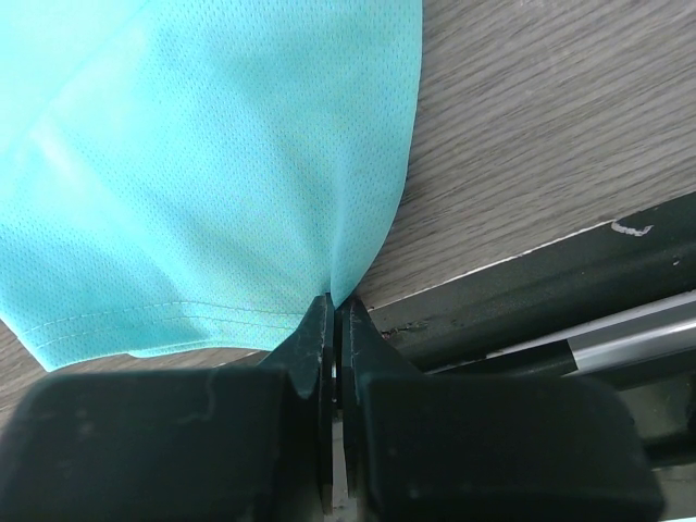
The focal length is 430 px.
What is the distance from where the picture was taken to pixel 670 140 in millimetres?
112

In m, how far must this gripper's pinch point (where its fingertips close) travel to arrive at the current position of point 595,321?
0.094

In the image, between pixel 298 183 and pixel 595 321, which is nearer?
pixel 298 183

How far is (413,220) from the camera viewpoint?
133 mm

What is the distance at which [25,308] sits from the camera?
159 mm

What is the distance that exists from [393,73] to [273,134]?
0.037 meters

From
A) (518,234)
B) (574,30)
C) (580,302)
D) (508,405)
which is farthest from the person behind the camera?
(580,302)

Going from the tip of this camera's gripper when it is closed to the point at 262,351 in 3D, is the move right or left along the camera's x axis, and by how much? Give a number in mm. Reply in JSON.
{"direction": "left", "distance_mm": 32}

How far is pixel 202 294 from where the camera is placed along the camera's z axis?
15.2cm

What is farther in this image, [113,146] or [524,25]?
[113,146]

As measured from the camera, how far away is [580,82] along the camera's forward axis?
0.358 feet

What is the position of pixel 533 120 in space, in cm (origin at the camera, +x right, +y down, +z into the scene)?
(5.0, -3.8, 11.5)

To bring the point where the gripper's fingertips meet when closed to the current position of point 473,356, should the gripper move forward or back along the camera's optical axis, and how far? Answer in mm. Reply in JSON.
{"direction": "forward", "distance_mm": 19}

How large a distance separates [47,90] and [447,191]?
0.414 ft

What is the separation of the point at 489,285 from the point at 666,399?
68 millimetres

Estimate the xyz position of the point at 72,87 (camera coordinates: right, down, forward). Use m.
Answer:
(-0.084, -0.052, 0.127)

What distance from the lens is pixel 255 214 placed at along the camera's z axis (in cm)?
13.5

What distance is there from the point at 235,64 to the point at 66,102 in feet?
0.192

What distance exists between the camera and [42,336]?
0.162 meters

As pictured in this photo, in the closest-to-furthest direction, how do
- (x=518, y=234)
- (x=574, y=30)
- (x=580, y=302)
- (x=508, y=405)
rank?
(x=508, y=405) < (x=574, y=30) < (x=518, y=234) < (x=580, y=302)

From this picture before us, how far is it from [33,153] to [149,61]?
58 millimetres

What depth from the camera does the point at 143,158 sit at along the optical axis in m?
0.131

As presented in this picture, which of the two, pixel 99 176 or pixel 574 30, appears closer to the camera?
pixel 574 30

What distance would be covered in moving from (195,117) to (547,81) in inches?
3.82

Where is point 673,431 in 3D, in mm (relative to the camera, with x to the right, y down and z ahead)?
(110, 58, 144)

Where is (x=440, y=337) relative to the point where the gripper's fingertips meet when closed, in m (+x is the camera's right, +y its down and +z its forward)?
(0.038, 0.012, 0.015)

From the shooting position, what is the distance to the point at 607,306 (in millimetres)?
151
